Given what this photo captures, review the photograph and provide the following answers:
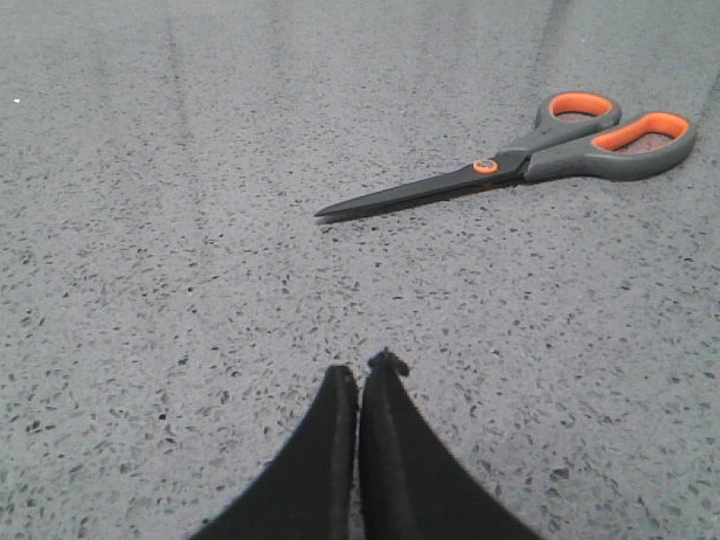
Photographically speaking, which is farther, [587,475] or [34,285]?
[34,285]

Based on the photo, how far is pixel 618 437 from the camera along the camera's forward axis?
0.155 meters

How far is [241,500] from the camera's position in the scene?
70mm

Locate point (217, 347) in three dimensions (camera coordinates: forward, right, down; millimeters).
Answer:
(179, -44, 24)

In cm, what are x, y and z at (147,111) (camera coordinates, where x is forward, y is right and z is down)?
(31.6, -11.7, -8.7)

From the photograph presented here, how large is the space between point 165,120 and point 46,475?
0.210 m

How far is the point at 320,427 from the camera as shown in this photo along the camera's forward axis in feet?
0.291

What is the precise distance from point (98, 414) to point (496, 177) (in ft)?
0.581

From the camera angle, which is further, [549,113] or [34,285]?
[549,113]

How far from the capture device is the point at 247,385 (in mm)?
168

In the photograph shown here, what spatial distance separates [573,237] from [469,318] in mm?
67

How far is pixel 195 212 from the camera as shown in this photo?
238mm

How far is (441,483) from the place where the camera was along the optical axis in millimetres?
75

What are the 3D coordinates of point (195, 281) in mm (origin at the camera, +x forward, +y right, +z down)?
(203, -58, 4)

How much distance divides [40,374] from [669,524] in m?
0.169

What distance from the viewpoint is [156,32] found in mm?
430

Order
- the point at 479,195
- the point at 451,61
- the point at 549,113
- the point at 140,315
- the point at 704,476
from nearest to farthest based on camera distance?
the point at 704,476 < the point at 140,315 < the point at 479,195 < the point at 549,113 < the point at 451,61

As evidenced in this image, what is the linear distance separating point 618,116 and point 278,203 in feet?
0.611

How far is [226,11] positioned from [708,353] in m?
0.442

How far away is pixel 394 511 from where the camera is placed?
0.069m

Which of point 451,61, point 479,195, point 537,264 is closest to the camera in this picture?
point 537,264

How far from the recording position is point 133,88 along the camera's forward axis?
34.3 cm
